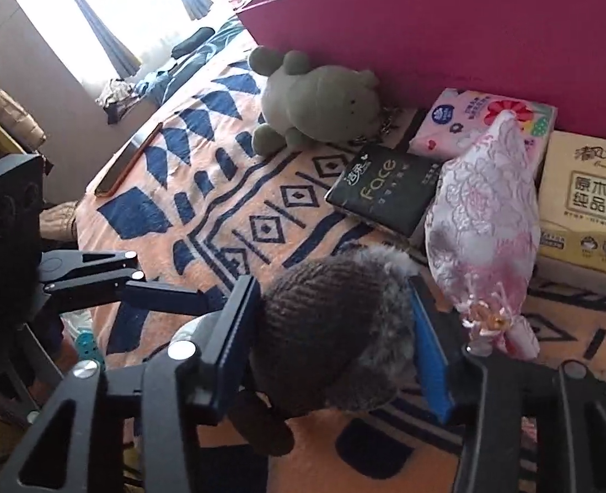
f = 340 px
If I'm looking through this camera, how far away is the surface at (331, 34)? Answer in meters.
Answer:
0.202 m.
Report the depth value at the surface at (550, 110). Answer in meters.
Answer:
0.134 m.
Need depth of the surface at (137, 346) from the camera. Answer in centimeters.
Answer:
23.8 cm.
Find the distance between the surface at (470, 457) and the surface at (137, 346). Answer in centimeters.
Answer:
25.0 cm.
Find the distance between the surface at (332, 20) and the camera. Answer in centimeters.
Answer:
18.9 cm.
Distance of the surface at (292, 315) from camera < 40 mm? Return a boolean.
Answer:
False
